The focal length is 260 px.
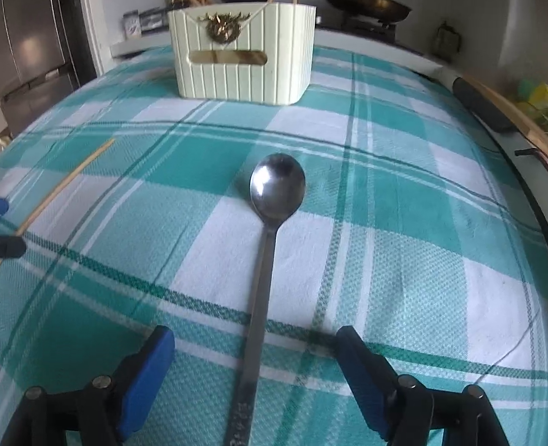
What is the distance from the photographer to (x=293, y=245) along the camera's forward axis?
15.1 cm

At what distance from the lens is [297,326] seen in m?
0.118

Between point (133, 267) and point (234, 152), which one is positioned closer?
point (133, 267)

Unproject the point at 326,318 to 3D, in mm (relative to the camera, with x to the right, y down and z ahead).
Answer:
(27, 47, 122)

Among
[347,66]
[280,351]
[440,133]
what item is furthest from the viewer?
[347,66]

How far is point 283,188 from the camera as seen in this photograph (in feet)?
0.536

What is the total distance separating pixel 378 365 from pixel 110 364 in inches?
4.79

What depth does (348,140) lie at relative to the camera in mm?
238

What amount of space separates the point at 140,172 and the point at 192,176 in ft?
0.159

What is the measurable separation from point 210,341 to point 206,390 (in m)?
0.024

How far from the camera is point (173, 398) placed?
0.089 m

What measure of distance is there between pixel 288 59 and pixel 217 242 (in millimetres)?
215

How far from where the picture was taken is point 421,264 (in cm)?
14.6

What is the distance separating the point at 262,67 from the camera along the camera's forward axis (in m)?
0.249

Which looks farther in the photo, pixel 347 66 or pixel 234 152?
pixel 347 66

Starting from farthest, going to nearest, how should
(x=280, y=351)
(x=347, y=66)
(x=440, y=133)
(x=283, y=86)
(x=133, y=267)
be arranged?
1. (x=347, y=66)
2. (x=440, y=133)
3. (x=283, y=86)
4. (x=133, y=267)
5. (x=280, y=351)

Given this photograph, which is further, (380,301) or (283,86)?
(283,86)

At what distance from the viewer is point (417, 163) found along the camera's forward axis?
0.737 feet

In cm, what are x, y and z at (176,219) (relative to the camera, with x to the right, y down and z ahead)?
(-6.3, -0.3, 15.9)

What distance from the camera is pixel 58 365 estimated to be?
0.087m

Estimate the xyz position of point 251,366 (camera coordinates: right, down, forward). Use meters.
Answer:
(-0.009, 0.064, 0.103)

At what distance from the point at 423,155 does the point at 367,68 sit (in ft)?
1.203

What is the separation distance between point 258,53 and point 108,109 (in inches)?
9.09
